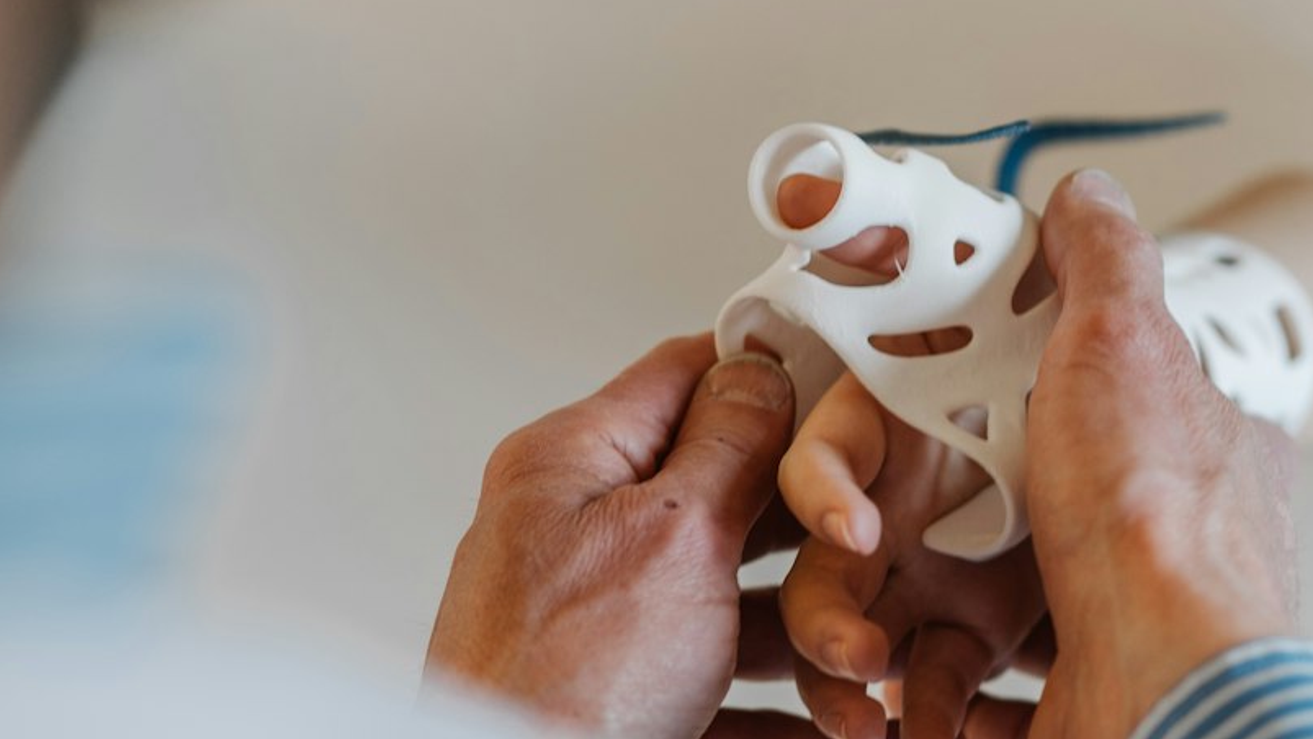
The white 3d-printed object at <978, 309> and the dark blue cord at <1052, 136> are 0.200 m apart.
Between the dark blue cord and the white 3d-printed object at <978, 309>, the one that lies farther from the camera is the dark blue cord.
